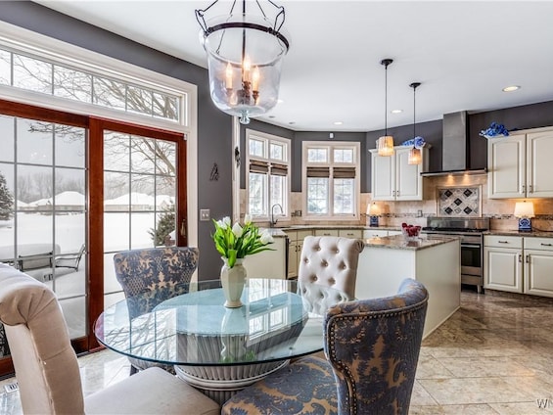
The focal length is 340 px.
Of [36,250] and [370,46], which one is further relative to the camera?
[370,46]

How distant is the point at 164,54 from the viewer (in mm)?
3314

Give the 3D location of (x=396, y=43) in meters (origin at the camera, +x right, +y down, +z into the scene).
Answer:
(1.11, -1.51, 3.11)

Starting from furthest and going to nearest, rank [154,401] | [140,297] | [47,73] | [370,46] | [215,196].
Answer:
1. [215,196]
2. [370,46]
3. [47,73]
4. [140,297]
5. [154,401]

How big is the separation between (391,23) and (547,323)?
349cm

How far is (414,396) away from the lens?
223cm

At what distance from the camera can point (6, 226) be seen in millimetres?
2461

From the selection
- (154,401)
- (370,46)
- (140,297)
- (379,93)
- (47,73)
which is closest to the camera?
(154,401)

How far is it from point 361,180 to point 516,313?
11.4ft

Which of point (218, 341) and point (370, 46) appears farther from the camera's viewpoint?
point (370, 46)

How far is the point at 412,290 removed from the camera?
1101 mm

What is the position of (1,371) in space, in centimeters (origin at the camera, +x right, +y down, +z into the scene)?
(-196, 117, 244)

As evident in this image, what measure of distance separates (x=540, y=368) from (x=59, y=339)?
127 inches

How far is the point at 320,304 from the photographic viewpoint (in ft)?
6.36

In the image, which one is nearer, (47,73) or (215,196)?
(47,73)

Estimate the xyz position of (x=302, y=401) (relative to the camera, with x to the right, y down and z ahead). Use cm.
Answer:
(10, 76, 133)

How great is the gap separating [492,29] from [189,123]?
2871mm

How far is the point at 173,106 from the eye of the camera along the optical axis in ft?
11.4

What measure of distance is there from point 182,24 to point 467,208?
500cm

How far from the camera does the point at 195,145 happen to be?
3.55 meters

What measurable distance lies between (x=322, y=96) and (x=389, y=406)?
13.7 ft

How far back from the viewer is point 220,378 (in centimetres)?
159

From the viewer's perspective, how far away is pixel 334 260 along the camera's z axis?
2497 millimetres
